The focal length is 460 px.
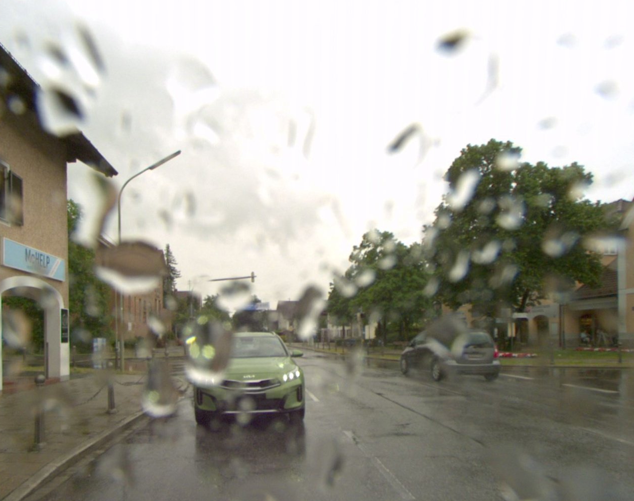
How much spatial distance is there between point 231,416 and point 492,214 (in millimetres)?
26585

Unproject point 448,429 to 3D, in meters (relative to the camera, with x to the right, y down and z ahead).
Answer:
(2.06, 2.88, 7.27)

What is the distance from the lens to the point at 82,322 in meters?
36.6

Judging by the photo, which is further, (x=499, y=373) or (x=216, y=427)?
(x=499, y=373)

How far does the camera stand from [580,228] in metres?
27.5

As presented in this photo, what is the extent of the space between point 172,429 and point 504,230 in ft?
79.6

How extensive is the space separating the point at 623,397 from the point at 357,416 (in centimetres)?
3101

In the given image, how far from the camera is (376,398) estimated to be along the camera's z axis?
10.7 metres

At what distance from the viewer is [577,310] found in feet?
126

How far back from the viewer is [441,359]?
13058 millimetres

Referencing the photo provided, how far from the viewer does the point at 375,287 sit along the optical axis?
49.9m

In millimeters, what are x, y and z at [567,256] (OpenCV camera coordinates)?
(14117, 631, 29021)

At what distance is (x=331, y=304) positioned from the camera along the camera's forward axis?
6566cm

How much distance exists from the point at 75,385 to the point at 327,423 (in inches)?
319

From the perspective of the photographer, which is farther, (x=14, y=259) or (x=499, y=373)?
(x=499, y=373)

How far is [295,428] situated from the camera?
23.4 ft

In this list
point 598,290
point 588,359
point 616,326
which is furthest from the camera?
point 616,326

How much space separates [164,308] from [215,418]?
6490 cm

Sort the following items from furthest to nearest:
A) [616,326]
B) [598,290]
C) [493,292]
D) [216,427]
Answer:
[616,326]
[598,290]
[493,292]
[216,427]

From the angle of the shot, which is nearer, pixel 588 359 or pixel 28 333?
pixel 588 359

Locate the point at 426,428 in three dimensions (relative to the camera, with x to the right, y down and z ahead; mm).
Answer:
(1739, 2887, 7302)

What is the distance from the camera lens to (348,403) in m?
9.88

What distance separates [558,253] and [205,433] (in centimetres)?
2676
